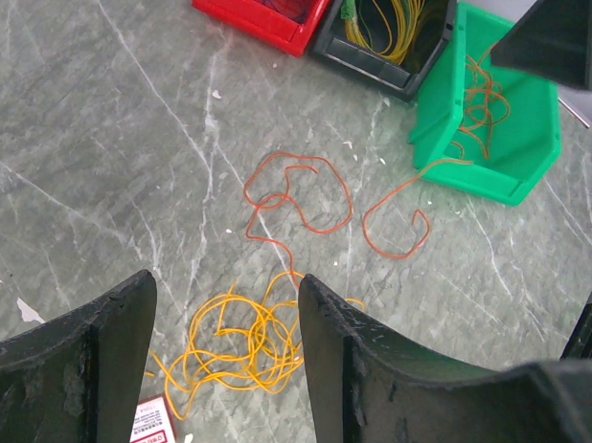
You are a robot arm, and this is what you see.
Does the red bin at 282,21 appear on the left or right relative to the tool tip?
right
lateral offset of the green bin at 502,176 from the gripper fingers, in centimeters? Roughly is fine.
27 centimeters right
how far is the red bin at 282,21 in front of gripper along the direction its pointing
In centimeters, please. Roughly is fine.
33 centimeters
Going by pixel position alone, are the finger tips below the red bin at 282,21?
yes
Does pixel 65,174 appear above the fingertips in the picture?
yes
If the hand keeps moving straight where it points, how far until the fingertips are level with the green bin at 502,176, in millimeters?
227 millimeters
